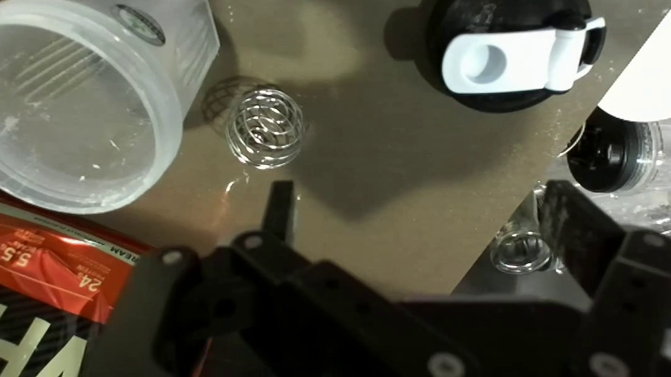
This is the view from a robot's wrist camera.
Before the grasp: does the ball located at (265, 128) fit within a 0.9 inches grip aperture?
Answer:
no
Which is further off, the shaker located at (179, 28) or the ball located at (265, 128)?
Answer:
the ball
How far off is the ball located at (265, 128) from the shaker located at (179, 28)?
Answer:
approx. 11.6 centimeters
